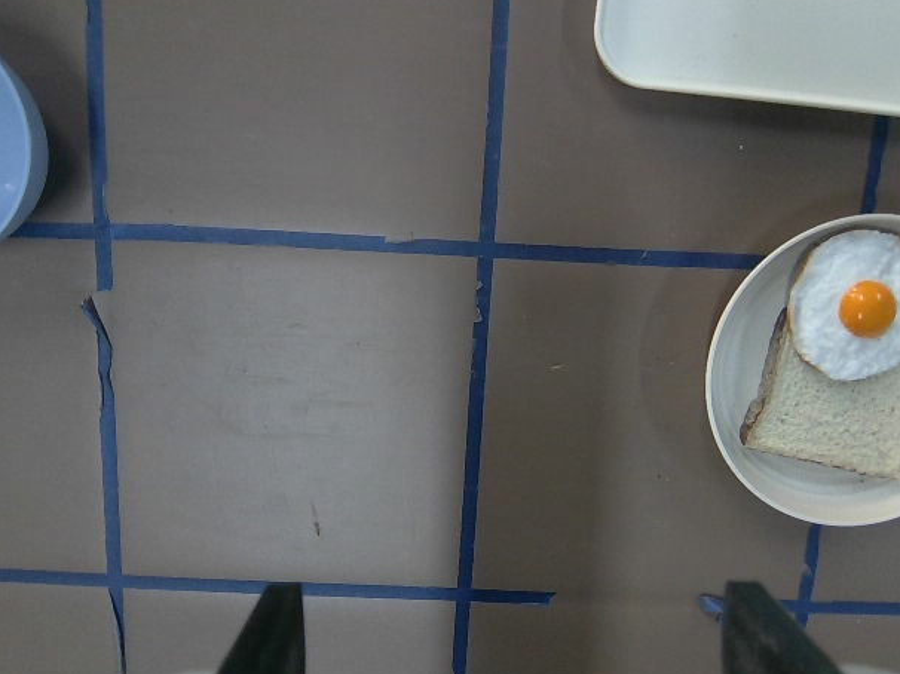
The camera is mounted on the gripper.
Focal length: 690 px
### Should the operator aim the camera further right or left to push the fried egg at [857, 294] out of the frame sooner?
Left

### In the camera's view, would moving the gripper a little to the right bring it sideways nearer to the fried egg at [857, 294]?
Yes

